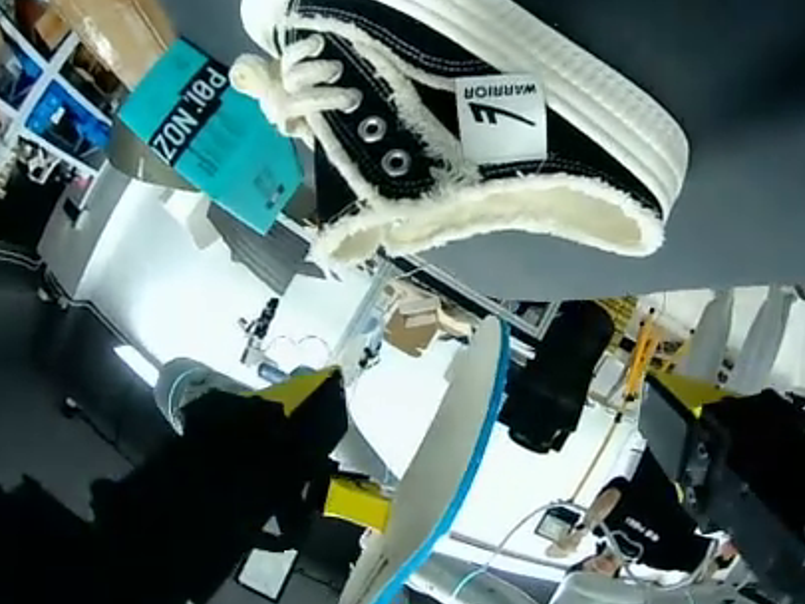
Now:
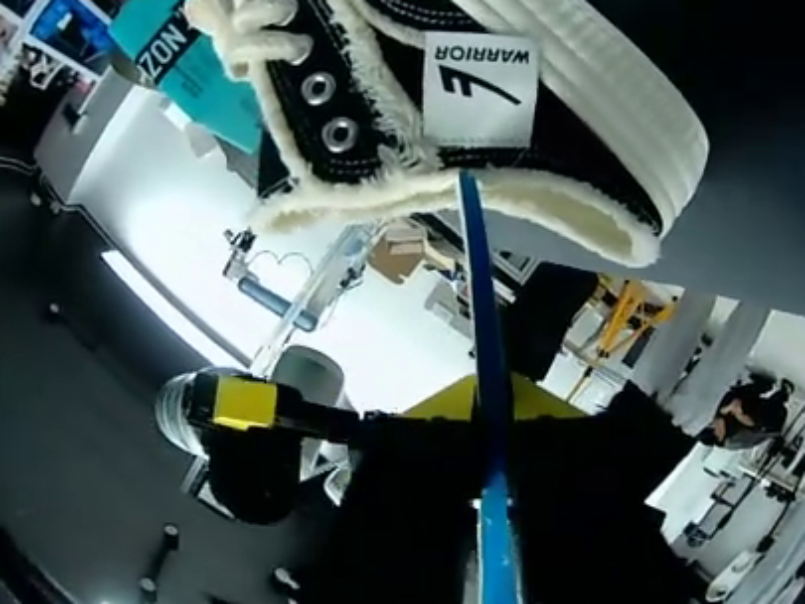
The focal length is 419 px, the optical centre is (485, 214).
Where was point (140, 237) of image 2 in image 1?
[151, 329]
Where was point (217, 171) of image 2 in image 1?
[222, 263]
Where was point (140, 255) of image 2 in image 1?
[152, 348]
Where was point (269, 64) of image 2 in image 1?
[325, 113]
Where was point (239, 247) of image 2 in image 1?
[255, 334]
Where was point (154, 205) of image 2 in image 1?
[162, 297]
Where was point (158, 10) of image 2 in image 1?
[165, 95]
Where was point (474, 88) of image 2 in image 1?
[498, 117]
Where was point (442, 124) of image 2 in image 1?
[477, 147]
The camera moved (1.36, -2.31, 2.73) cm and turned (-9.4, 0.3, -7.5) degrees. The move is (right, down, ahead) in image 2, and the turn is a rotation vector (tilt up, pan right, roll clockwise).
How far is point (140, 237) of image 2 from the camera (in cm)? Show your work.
In image 1: (151, 329)
Lens distortion: too large to triangulate
Depth ≈ 264.5 cm
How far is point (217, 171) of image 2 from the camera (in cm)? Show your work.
In image 1: (222, 263)
Lens distortion: too large to triangulate
Depth ≈ 287.6 cm
